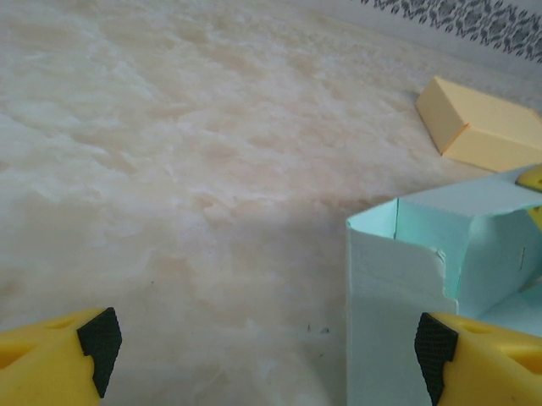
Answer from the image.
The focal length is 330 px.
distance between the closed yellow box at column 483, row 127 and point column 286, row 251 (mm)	275
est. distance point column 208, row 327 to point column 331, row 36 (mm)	473
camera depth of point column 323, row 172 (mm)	282
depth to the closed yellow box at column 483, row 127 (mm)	347
